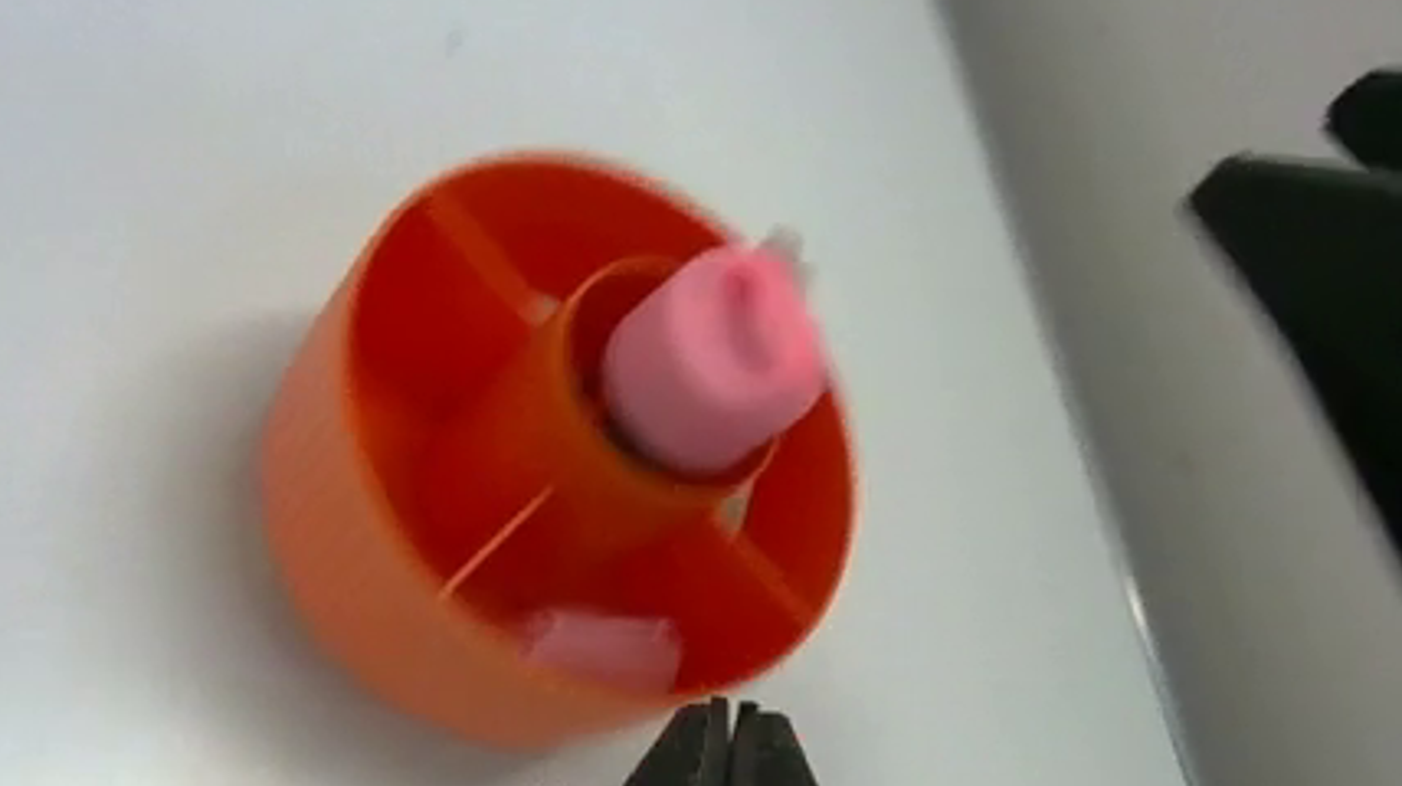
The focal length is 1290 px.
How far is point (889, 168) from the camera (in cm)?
57.2
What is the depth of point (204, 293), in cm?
36.7
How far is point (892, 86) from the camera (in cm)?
59.0
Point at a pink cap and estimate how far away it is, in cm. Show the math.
Pixel: (719, 361)
Endpoints: (626, 437), (800, 293)
Size in pixels = √((800 - 626)² + (437 - 293)²) = 226 px
Actual size ≈ 5.0 cm
Distance from the camera = focal length · actual size / size in pixels = 1290 · 5.0 / 226 = 28.5 cm
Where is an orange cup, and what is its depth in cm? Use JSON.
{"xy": [456, 492], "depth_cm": 33.4}
